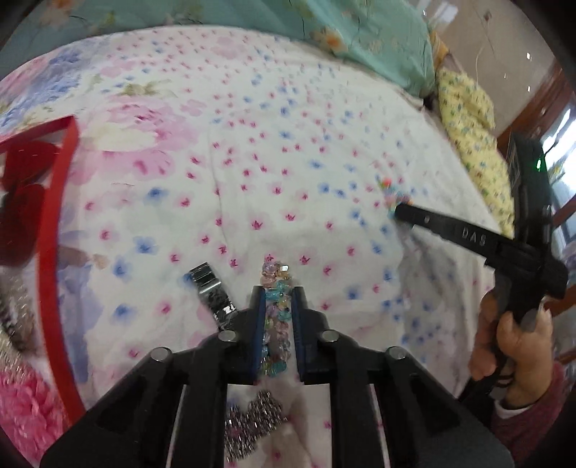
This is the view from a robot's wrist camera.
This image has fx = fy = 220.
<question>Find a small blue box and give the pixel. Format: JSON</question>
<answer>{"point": null}</answer>
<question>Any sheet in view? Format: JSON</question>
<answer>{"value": true}</answer>
